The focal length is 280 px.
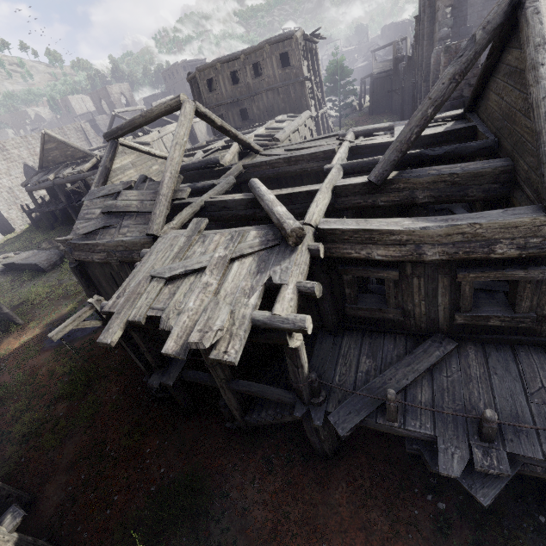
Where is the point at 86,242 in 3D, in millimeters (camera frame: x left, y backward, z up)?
(6547, -9669, 1077)

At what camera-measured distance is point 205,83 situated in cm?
2390

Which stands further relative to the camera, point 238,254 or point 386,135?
point 386,135

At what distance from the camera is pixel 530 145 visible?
5485 mm

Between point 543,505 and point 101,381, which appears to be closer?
point 543,505

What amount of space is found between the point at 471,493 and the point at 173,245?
26.6ft

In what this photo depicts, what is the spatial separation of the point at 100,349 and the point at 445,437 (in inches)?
571

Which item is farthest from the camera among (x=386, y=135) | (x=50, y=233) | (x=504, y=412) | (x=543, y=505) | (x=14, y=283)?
(x=50, y=233)

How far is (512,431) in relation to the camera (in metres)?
4.93

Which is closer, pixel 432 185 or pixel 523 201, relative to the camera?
pixel 523 201

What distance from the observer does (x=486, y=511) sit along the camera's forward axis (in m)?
5.92

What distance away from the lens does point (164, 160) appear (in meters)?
14.6

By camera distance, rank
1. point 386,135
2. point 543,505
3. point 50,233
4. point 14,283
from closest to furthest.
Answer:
1. point 543,505
2. point 386,135
3. point 14,283
4. point 50,233

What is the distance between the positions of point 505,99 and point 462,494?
9.52 m

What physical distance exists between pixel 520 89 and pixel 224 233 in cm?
744

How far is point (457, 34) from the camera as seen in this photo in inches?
704

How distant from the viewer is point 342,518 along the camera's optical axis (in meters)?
6.48

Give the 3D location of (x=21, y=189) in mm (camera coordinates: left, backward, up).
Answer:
(30357, -33297, 10061)

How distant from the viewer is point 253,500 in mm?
7178

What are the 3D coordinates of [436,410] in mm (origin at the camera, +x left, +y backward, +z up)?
(-2980, -5037, -2507)

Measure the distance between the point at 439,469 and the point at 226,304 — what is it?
475 cm

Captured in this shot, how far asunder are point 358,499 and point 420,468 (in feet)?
5.63

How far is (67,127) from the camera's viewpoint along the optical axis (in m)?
37.8
